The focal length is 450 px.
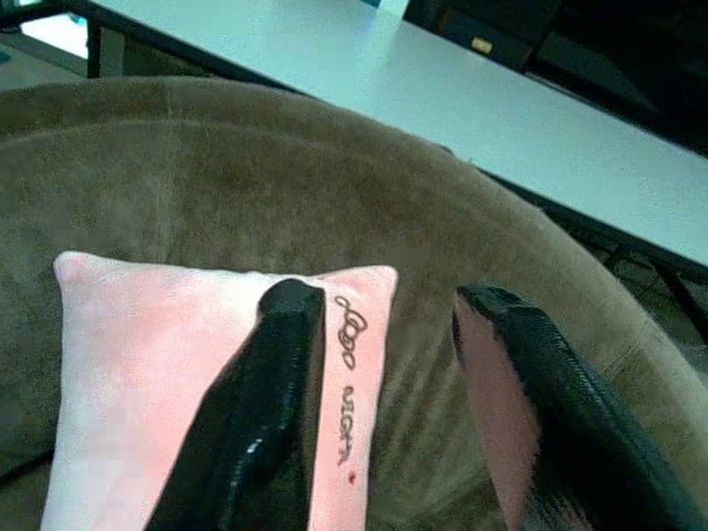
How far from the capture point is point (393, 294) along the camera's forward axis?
43.2cm

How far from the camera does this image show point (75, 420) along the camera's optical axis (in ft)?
1.077

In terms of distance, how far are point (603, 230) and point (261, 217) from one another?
0.439 m

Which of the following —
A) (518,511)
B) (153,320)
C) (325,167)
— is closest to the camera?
(518,511)

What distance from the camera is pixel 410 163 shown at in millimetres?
445

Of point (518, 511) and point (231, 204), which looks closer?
point (518, 511)

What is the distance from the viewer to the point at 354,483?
1.232 feet

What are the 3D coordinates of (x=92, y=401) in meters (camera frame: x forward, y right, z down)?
(0.328, -0.194, 0.104)

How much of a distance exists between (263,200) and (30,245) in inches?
7.24

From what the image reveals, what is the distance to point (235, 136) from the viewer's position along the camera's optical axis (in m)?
0.409

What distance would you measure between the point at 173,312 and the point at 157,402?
6.7 cm

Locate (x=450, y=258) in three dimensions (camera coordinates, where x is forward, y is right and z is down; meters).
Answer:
(0.438, 0.094, -0.002)

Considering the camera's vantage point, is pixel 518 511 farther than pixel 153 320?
No

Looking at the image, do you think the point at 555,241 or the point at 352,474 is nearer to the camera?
the point at 352,474

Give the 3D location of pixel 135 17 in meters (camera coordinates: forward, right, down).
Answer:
(0.508, -0.251, -0.278)

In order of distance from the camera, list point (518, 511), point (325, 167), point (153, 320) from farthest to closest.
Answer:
1. point (325, 167)
2. point (153, 320)
3. point (518, 511)

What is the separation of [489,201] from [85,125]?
1.221ft

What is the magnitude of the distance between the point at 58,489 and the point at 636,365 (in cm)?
50.3

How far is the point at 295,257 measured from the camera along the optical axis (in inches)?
16.42

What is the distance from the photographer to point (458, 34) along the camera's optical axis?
1.141m

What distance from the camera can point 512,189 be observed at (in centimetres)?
56.4

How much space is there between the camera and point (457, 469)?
0.447m

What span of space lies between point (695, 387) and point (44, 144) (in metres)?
0.614
